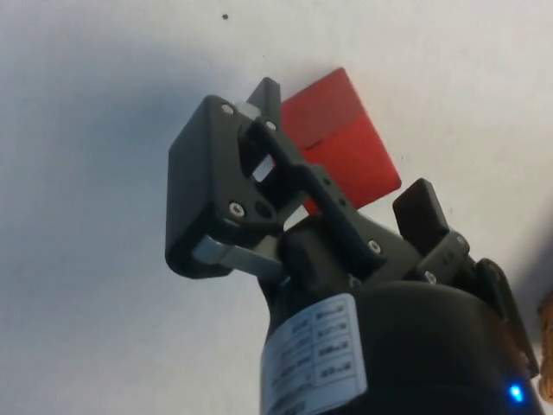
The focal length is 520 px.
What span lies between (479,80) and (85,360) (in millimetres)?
334

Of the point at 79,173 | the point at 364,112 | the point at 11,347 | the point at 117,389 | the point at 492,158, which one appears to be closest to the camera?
the point at 364,112

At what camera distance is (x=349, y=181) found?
0.254 m

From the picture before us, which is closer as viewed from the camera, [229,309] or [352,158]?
[352,158]

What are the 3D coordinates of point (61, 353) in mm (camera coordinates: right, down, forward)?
(-160, 101, 392)

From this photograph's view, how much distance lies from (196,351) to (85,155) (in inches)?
7.38

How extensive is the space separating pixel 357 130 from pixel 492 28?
3.92 inches

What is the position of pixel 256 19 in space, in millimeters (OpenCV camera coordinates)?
(-11, -95, 255)

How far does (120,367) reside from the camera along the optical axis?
41.0 cm

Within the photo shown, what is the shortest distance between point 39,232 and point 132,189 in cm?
6.5

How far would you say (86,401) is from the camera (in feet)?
1.425

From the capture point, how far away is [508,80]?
291 mm

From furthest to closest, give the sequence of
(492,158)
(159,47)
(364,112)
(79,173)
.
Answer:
(492,158), (79,173), (159,47), (364,112)

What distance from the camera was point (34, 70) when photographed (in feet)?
0.846

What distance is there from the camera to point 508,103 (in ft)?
0.985

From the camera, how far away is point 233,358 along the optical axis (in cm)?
42.0

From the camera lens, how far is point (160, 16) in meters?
0.249

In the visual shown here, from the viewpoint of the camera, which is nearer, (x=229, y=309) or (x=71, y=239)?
(x=71, y=239)

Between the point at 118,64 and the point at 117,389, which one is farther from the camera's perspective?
the point at 117,389

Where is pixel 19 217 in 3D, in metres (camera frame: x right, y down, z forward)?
(-0.152, 0.000, 0.311)

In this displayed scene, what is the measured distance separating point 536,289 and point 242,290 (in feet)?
0.746

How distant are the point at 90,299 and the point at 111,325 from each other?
0.097 ft

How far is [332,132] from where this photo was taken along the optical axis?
239 mm
